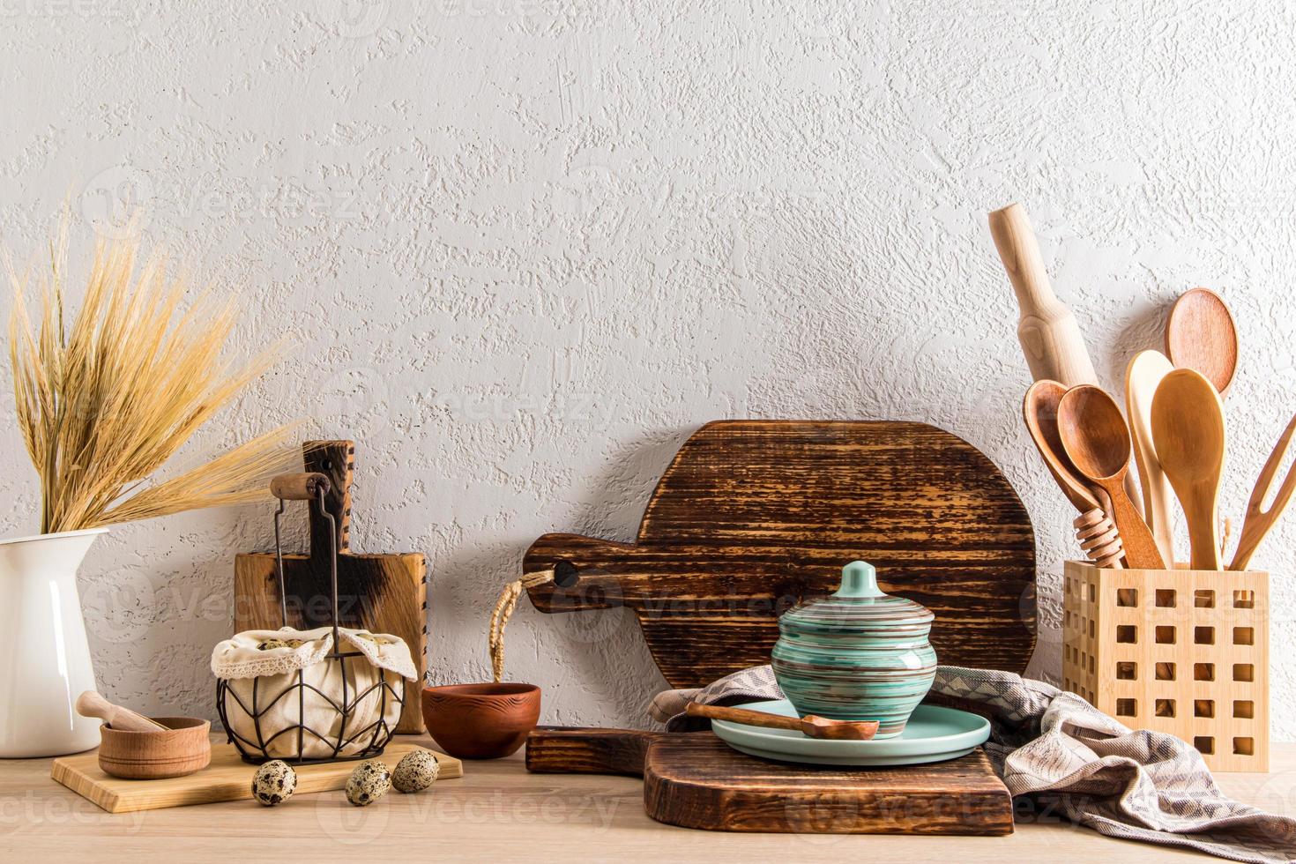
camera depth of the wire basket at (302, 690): 109.2cm
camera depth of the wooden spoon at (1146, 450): 117.6cm
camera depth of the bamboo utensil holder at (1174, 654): 113.7cm
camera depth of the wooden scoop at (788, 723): 103.2cm
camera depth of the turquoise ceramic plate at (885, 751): 101.1cm
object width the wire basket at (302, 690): 12.8cm
